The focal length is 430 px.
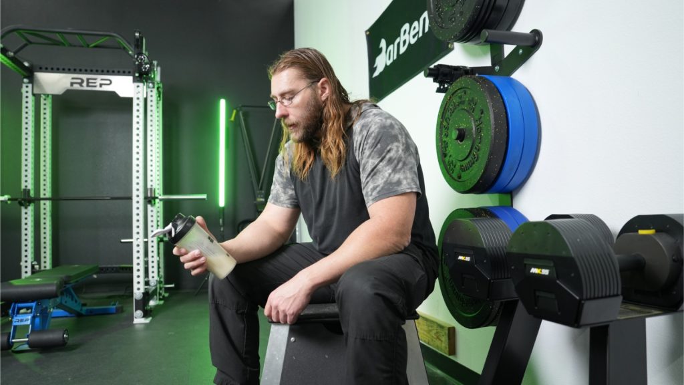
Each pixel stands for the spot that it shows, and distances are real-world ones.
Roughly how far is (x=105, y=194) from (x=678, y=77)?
404cm

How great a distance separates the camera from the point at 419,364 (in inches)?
41.1

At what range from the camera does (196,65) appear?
4047 mm

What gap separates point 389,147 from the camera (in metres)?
1.14

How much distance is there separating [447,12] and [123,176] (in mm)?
3392

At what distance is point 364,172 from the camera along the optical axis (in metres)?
1.16

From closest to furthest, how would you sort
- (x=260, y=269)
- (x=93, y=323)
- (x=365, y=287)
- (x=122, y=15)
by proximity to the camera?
1. (x=365, y=287)
2. (x=260, y=269)
3. (x=93, y=323)
4. (x=122, y=15)

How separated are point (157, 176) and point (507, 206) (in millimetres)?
2813

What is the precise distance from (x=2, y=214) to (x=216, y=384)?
347 centimetres

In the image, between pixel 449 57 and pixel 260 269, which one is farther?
pixel 449 57

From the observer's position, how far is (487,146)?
1104mm

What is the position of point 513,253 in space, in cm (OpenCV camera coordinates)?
(30, 11, 76)

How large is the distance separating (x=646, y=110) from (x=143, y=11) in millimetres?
4238

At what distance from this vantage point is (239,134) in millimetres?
4090

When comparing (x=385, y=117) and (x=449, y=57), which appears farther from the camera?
(x=449, y=57)

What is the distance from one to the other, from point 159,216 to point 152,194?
50cm

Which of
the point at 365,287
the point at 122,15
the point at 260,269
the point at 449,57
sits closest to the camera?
the point at 365,287

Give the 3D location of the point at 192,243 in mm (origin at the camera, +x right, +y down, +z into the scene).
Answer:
(-366, 125, 1055)

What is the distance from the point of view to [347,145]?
4.18ft

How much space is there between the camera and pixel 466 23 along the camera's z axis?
1227 mm

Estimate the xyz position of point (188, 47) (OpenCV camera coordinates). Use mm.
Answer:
(-1442, -1367, 4051)

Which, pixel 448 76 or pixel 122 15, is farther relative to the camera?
pixel 122 15

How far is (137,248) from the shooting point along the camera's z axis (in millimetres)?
2801
